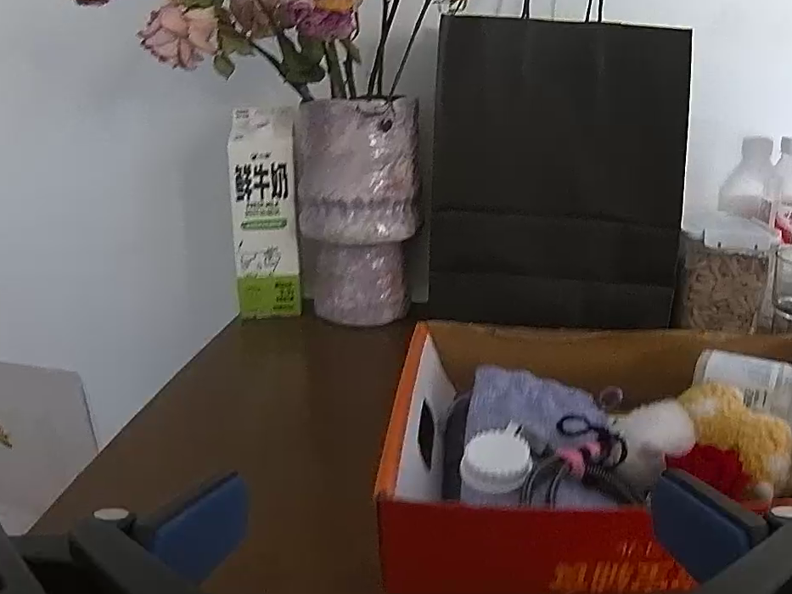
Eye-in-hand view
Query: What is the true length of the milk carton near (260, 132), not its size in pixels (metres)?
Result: 0.233 m or so.
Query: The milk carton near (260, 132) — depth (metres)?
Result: 0.639 m.
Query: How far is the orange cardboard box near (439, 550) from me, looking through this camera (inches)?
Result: The depth is 11.6 in.
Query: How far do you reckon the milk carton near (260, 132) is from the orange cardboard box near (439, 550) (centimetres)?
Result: approx 50.5 cm
